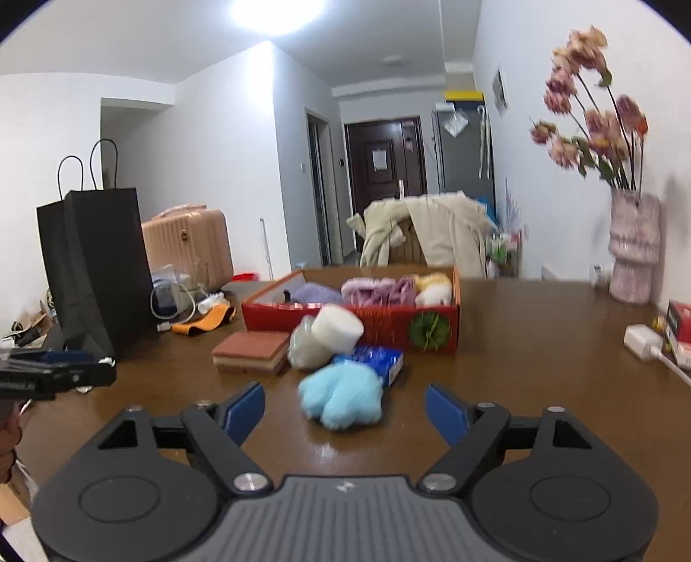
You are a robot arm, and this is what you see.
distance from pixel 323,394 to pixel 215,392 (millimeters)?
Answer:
About 167 millimeters, straight-line.
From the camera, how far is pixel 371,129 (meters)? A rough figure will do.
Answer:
Approximately 4.36 meters.
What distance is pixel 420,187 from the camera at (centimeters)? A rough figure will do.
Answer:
Close to 453 centimeters.
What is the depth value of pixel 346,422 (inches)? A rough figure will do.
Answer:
11 inches.
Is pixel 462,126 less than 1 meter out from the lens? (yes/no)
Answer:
No
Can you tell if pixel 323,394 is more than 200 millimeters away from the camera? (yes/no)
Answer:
Yes
